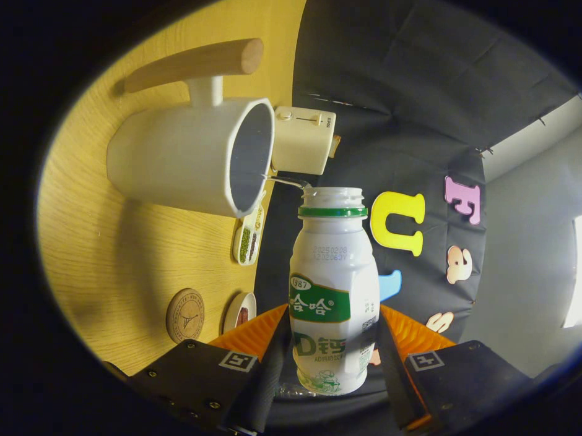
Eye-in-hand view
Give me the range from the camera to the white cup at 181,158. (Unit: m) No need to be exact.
About 0.10 metres from the camera.
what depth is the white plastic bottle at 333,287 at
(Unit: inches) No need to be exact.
4 inches from the camera.
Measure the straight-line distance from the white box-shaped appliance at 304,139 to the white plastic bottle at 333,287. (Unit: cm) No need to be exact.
approx 49 centimetres
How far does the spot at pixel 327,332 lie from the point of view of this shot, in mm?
Maybe 97 millimetres.
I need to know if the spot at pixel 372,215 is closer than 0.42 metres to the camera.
nope
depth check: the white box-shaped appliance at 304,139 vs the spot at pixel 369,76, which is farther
The spot at pixel 369,76 sits farther back.
